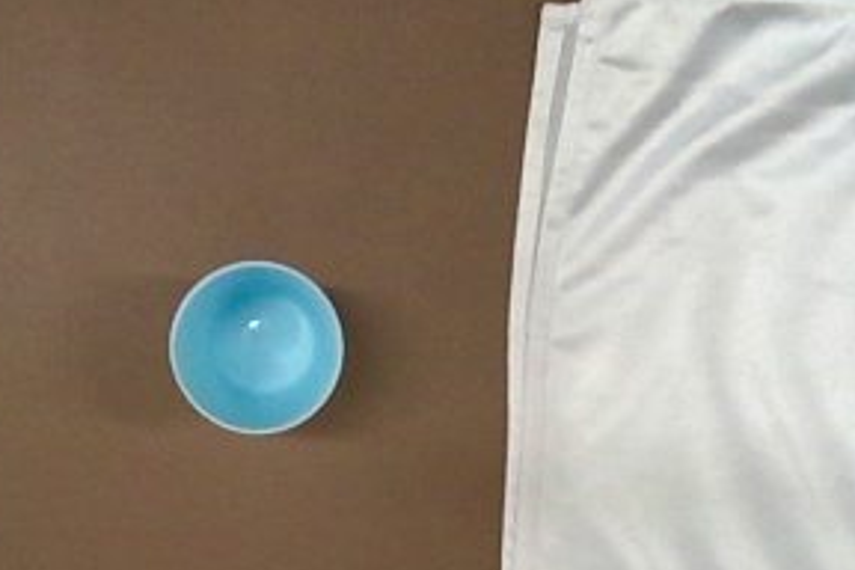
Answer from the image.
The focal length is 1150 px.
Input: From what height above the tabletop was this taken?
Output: 59.3 cm.
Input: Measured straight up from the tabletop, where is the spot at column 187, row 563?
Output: 0.0 cm.
